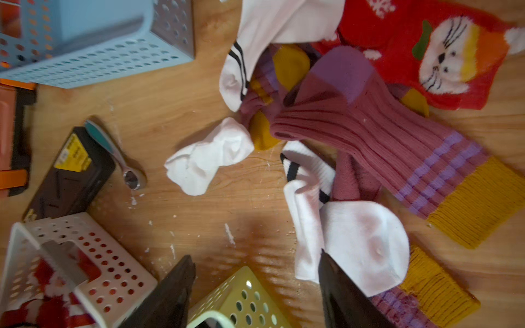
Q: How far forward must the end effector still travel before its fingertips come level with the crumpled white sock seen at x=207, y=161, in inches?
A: 5.5 in.
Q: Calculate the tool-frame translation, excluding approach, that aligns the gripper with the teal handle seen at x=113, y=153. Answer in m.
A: Left 0.234 m / down 0.036 m.
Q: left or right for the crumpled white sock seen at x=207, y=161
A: Left.
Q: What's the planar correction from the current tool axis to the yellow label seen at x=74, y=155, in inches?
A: Left 11.9 in / down 1.6 in.
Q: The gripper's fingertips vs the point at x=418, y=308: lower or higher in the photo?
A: Higher.
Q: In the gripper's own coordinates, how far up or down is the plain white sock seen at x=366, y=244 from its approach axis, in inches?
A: Down 2.1 in.
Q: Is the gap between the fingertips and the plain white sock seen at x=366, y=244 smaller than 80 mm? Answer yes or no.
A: No.
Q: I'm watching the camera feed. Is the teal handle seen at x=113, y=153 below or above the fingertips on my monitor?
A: Above.
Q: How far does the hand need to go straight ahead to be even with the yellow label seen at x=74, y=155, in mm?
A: 207 mm.
